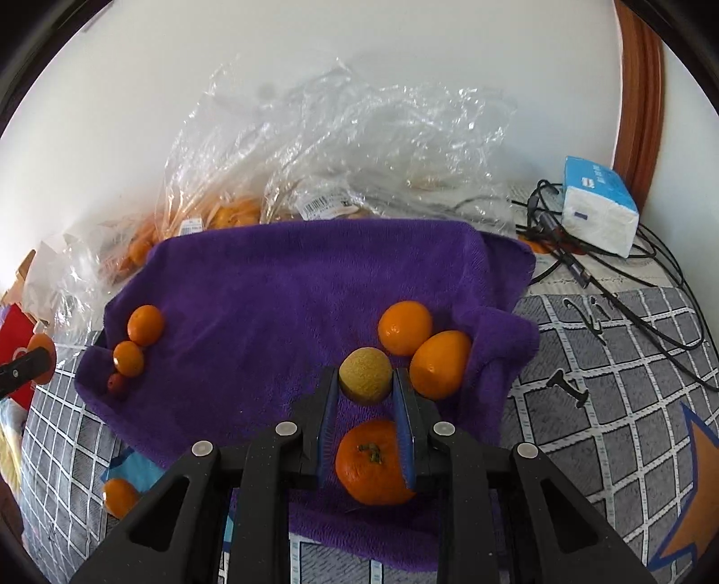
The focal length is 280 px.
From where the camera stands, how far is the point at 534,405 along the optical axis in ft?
0.421

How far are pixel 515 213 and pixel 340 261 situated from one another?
0.198 meters

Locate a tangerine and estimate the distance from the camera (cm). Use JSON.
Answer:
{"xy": [371, 463], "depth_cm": 9.6}

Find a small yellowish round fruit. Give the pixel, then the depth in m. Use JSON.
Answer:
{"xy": [364, 376], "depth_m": 0.105}

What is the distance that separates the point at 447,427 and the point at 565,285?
0.182 metres

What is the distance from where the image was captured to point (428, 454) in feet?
0.224

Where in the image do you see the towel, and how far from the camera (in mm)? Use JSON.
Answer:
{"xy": [292, 292], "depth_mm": 213}

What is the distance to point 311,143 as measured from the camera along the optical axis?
0.857 ft

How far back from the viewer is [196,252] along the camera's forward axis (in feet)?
0.812

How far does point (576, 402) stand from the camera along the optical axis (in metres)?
0.119

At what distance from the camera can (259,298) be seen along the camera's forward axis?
0.215 metres

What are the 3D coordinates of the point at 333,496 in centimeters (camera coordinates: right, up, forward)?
(-1.6, -9.6, 11.5)

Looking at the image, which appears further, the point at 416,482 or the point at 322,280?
the point at 322,280

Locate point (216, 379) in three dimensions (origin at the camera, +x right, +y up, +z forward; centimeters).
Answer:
(-10.3, -5.1, 16.9)

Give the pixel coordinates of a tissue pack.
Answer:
(598, 202)

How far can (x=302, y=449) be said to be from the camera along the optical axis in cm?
7.0

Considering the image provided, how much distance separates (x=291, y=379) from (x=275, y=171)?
0.243m

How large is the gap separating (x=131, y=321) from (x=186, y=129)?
223 millimetres

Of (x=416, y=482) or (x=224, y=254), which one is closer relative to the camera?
(x=416, y=482)

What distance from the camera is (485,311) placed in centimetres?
13.2

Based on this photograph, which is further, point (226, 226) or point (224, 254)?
point (226, 226)
